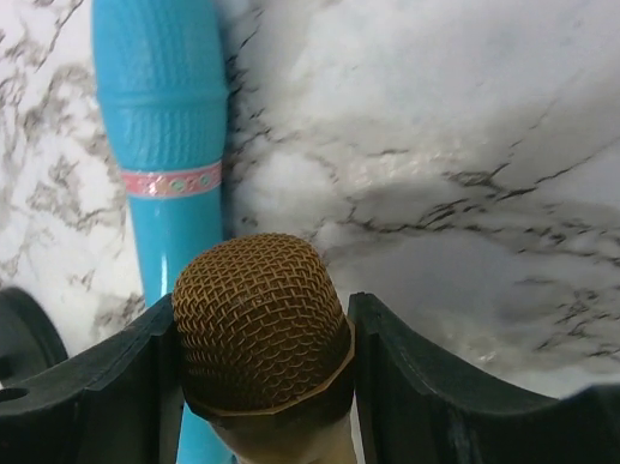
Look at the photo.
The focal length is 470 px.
(1) Estimate depth: the blue microphone at <161, 156>. Measure in cm. Leave out the unit. If it isn't there, say 'unknown'.
Solution: 15.4
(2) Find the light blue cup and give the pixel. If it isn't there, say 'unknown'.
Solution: unknown
(3) What's the straight distance from pixel <565, 252> over to pixel <473, 393> in cm? Leave out the unit.
Solution: 7.6
(4) 40 centimetres — is pixel <125, 303> closer than that to the camera?
Solution: yes
